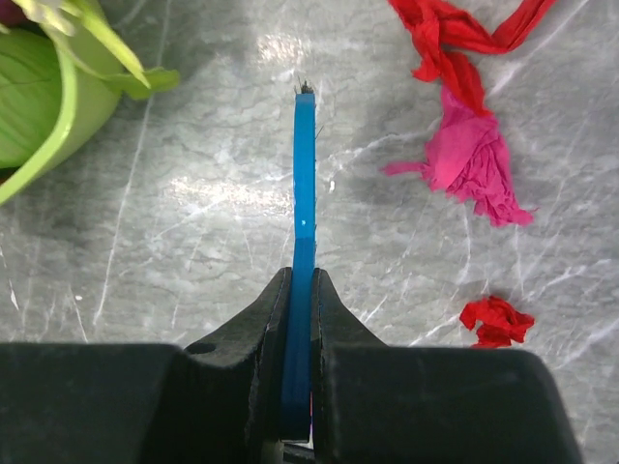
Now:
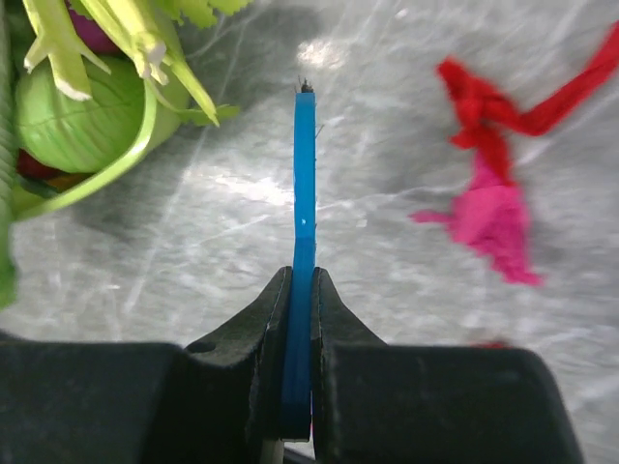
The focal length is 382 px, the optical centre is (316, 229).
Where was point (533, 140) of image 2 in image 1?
[503, 64]
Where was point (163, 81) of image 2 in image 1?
[68, 31]
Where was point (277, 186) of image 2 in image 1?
[234, 158]
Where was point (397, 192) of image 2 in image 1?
[365, 145]
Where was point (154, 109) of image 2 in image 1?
[74, 78]
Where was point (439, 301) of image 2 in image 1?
[425, 259]
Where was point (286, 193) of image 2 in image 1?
[245, 165]
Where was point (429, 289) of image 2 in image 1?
[413, 248]
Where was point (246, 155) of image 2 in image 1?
[195, 128]
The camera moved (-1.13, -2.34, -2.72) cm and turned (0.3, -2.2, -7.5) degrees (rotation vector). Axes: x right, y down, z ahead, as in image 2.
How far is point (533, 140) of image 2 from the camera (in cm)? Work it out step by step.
Match in image 1: (503, 64)
Lens distortion: small
With the camera's turn undone = (503, 64) rotated by (-0.3, 2.2, 7.5) degrees = (541, 90)
Disparity in y = 90 - 140 = -50 px
Pixels from centre = 90 - 229 = -139 px
Depth = (focal length * move down - pixels from centre * move ahead) / disparity = (382 * (-2.34) - (-139) * (-2.72)) / (-50) = (-893.88 - 378.08) / (-50) = -1271.96 / (-50) = 25.4 cm
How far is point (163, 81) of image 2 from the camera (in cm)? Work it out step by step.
Match in image 1: (68, 31)
Lens distortion: small
With the camera's turn undone = (68, 31) rotated by (-0.3, 2.2, 7.5) degrees = (116, 9)
Disparity in y = 9 - 81 = -72 px
Pixels from centre = 9 - 229 = -220 px
Depth = (focal length * move down - pixels from centre * move ahead) / disparity = (382 * (-2.34) - (-220) * (-2.72)) / (-72) = (-893.88 - 598.4) / (-72) = -1492.28 / (-72) = 20.7 cm
